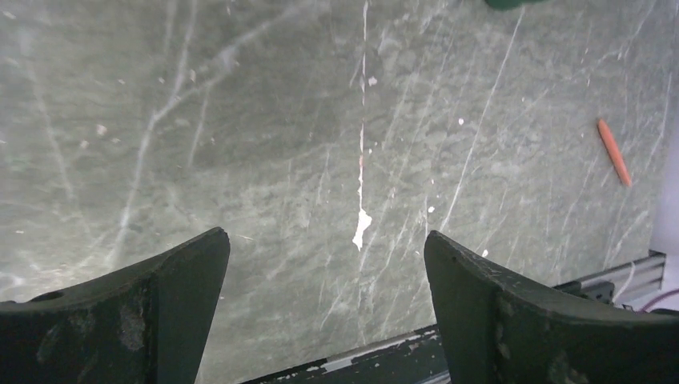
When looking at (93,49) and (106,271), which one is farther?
(106,271)

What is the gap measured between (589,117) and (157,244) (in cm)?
52.7

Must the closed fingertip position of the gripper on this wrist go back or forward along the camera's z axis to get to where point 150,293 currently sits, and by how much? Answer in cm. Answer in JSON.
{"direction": "back", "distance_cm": 6.2}

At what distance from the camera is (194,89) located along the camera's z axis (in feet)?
0.779

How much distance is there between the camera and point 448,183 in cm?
36.0

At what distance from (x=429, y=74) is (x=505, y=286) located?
0.280 meters

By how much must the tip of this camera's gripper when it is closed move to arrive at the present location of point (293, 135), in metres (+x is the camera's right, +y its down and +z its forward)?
(-0.030, -0.064, 0.126)

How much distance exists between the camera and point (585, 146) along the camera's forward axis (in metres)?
0.462

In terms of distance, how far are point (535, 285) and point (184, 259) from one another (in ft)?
0.327

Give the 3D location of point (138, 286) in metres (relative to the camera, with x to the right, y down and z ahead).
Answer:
(-0.049, 0.023, 0.084)

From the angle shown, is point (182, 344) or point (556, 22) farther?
point (556, 22)

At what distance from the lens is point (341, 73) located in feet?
0.934

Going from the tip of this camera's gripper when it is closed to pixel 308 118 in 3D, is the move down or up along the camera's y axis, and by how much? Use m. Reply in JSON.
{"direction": "up", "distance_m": 0.078}

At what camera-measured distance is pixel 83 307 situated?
6.6cm

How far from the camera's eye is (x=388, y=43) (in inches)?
11.81

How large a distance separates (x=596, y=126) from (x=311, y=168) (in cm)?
42.2

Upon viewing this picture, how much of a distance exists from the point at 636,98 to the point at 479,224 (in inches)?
13.62

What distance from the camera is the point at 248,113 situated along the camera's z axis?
0.842ft

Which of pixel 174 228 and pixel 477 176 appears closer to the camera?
pixel 174 228

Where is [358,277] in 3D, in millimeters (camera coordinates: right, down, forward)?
(19, 79, 328)

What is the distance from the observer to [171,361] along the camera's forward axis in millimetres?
99

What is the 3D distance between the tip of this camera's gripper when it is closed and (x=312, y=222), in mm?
148

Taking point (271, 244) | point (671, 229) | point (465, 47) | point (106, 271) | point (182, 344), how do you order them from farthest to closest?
point (671, 229) → point (465, 47) → point (271, 244) → point (106, 271) → point (182, 344)

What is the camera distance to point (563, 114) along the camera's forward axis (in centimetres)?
42.8

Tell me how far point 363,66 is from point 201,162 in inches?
6.08

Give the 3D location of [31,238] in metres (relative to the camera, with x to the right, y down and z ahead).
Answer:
(-0.189, 0.027, 0.211)

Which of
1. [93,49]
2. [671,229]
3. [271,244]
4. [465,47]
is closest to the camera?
[93,49]
